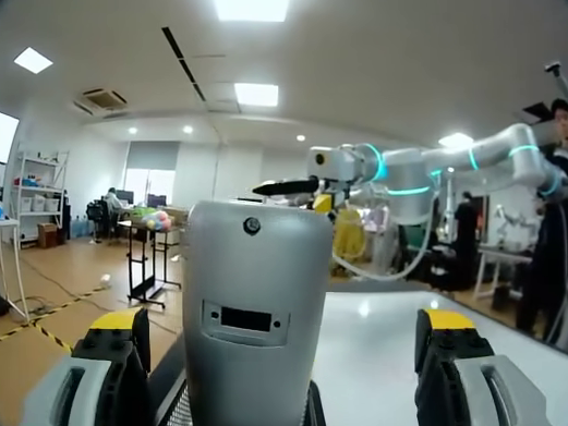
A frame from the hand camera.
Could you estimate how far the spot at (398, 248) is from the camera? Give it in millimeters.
2287mm
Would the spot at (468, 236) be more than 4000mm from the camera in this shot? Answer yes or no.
No
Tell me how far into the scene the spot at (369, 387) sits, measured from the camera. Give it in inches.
8.1in
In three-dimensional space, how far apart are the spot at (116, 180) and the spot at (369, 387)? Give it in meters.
5.906m
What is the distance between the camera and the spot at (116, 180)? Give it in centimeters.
437.3cm
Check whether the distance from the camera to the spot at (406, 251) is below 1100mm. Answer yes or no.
No
